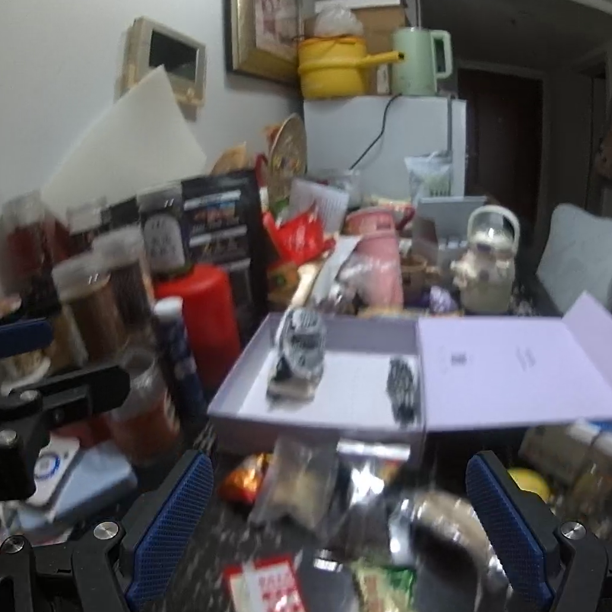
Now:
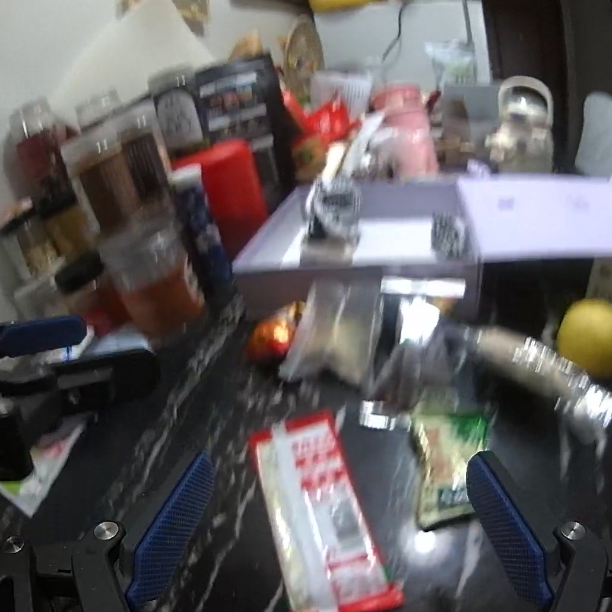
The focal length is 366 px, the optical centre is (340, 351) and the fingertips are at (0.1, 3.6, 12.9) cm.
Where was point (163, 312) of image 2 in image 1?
[144, 440]
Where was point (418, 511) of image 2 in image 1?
out of view
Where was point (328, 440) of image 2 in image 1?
[288, 578]
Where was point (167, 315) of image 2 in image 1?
[147, 442]
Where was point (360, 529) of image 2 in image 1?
out of view
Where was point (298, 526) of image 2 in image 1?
out of view
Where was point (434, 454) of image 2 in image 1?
[371, 597]
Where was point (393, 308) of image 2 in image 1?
[346, 471]
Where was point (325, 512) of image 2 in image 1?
out of view
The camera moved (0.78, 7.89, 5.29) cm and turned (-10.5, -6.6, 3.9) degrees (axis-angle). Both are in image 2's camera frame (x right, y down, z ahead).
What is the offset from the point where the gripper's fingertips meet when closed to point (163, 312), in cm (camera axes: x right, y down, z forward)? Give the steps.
In image 1: (144, 440)
Lens distortion: too large to triangulate
Estimated depth ≈ 32.2 cm
Right of the camera ≈ -17.0 cm
Down from the camera ≈ -3.8 cm
From the fingertips = (right, down, depth) - fingertips = (-17.0, -3.8, 32.2) - (0.1, 3.6, 12.9) = (-17.1, -7.4, 19.3) cm
Between the fingers? no
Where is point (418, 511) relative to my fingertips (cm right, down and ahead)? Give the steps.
In image 1: out of view, so can't triangulate
Estimated depth ≈ 18.4 cm
Right of the camera ≈ 4.3 cm
Down from the camera ≈ 8.8 cm
From the fingertips = (right, down, depth) - fingertips = (4.3, 8.8, 18.4) - (0.1, 3.6, 12.9) = (4.2, 5.2, 5.5) cm
Between the fingers? no
